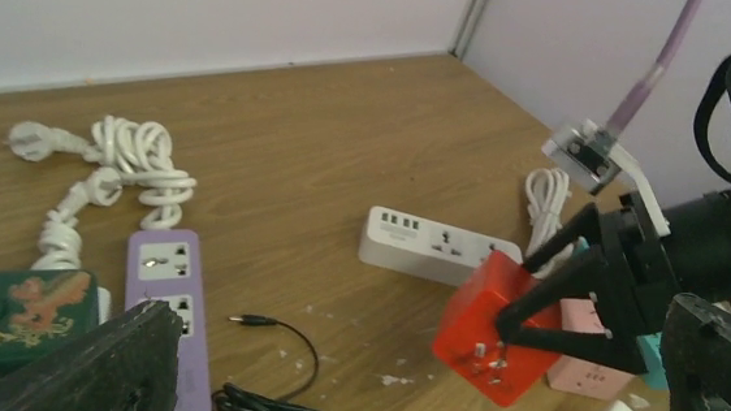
**Question:** How far ahead of your fingertips is the white power strip at column 406, row 243, counting only the way the gripper faces?
**Answer:** 31.7 cm

**Question:** how far left-right is the white power strip at column 406, row 243 relative to the hand
**Answer:** 0.8 cm left

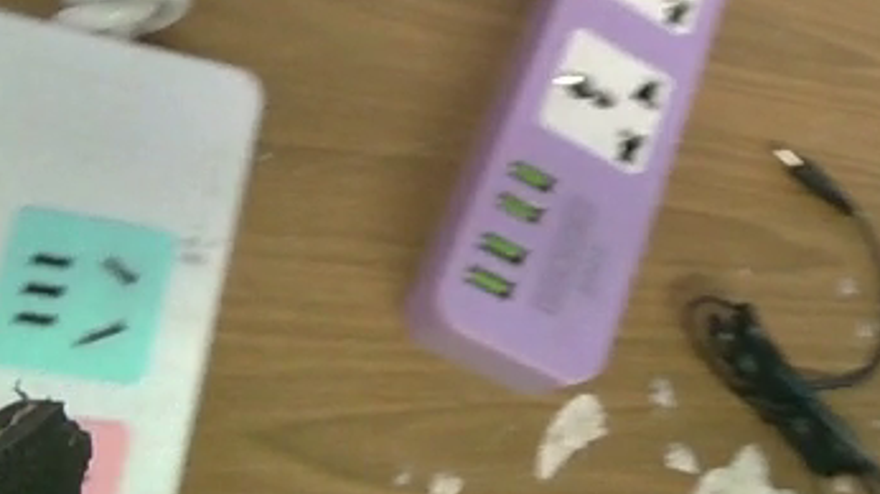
**Question:** How far ahead of your fingertips is the white power strip at column 34, row 227, counting only the way the gripper faces?
**Answer:** 11.2 cm

**Question:** how far left-right is the white power strip at column 34, row 227 relative to the hand
**Answer:** 11.2 cm left

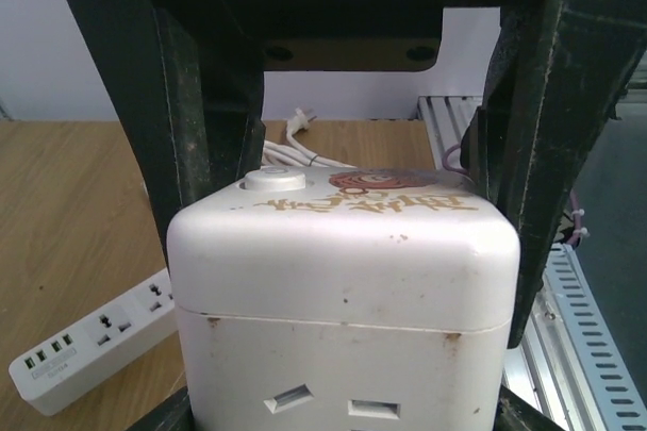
**Question:** How far ahead of your fingertips is the white power strip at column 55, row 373, counting only the way the gripper faces?
**Answer:** 19.3 cm

**Question:** how far left-right is the white power strip relative to the hand
**Answer:** 23.1 cm left

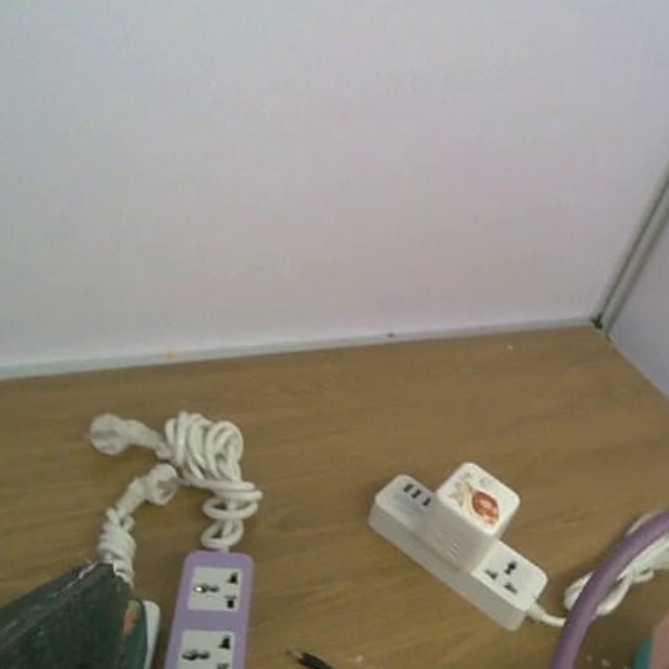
**Question:** How far ahead of your fingertips is the plug at column 476, row 508, counting only the way the gripper faces?
**Answer:** 33.7 cm

**Question:** how far left-right is the plug at column 476, row 508 relative to the hand
**Answer:** 3.6 cm right

